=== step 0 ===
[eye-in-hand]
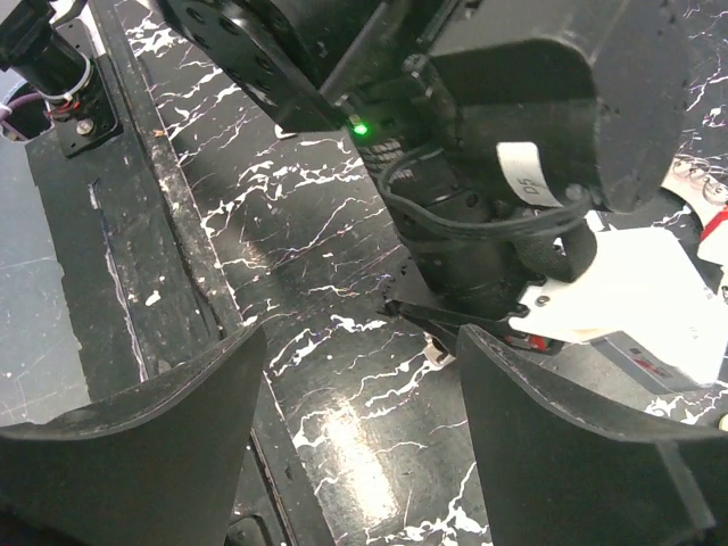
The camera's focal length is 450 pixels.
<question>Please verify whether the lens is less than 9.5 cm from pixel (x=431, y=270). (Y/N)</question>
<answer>N.</answer>
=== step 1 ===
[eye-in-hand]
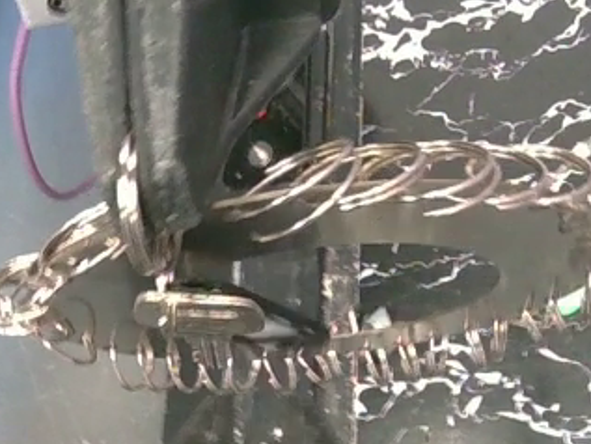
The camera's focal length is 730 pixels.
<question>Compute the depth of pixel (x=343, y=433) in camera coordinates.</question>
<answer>Around 47.6 cm.</answer>
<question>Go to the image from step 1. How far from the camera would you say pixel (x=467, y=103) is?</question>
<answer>Around 52.4 cm.</answer>
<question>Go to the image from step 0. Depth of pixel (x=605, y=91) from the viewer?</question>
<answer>Around 10.6 cm.</answer>
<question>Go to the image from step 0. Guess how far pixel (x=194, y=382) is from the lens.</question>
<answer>Around 9.3 cm.</answer>
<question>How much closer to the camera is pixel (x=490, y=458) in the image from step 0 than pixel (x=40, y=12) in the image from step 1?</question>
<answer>6.6 cm.</answer>
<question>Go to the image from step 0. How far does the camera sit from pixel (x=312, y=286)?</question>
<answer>Around 37.6 cm.</answer>
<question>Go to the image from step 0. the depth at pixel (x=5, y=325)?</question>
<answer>Around 42.8 cm.</answer>
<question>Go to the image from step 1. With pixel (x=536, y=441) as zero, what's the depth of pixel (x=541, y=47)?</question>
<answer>Around 9.1 cm.</answer>
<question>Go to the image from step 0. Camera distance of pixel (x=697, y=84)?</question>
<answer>Around 36.5 cm.</answer>
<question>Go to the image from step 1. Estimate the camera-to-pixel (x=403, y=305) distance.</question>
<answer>Around 49.0 cm.</answer>
